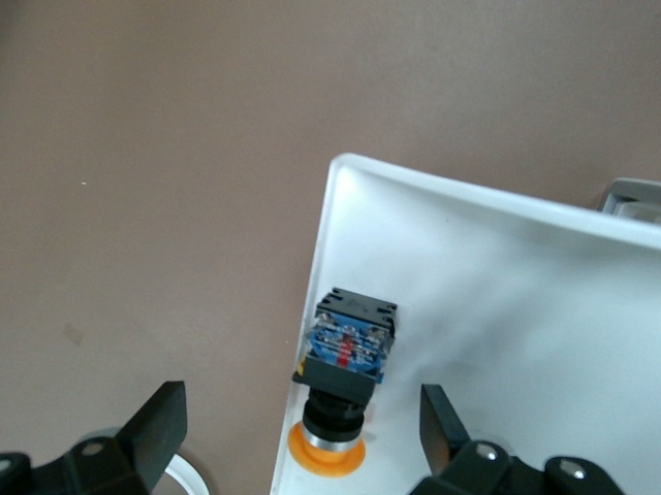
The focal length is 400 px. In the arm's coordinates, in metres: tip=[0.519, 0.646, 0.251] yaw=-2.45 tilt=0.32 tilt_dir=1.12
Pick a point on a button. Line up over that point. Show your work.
Button: pixel (343, 387)
Spot straight below the gripper: (316, 377)
Offset right in the image ≈ 0.012 m
Offset up in the image ≈ -0.003 m
Image right, in the arm's axes = (cos(yaw), sin(yaw)) = (cos(-2.45), sin(-2.45)) = (-0.770, -0.638)
Image up, in the arm's axes = (-sin(yaw), cos(yaw)) = (0.638, -0.770)
Move = offset right * image right + offset up * image up = 0.012 * (-0.770, -0.638) + (-0.003) * (0.638, -0.770) = (-0.011, -0.005) m
Target = tip + move = (0.519, 0.646) + (-0.011, -0.005) = (0.508, 0.641) m
Length of the move = sqrt((-0.011)^2 + (-0.005)^2) = 0.012 m
Lined up already (within 0.02 m)? 0.012 < 0.02, so yes
